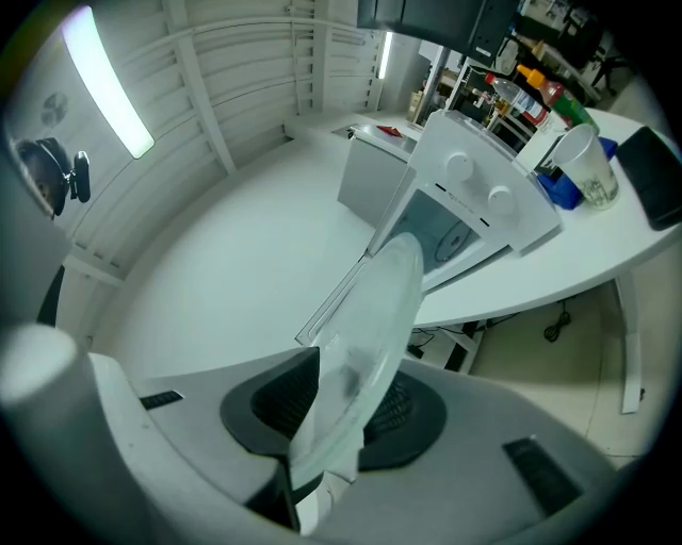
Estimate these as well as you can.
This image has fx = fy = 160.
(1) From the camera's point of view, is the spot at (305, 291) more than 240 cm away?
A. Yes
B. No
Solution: B
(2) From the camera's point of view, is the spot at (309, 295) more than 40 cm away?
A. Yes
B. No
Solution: A
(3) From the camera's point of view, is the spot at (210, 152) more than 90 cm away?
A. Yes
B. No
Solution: A
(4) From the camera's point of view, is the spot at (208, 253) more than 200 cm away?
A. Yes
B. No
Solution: B
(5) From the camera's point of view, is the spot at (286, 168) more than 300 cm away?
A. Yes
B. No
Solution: B
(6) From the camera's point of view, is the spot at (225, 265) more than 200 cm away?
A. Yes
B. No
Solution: B
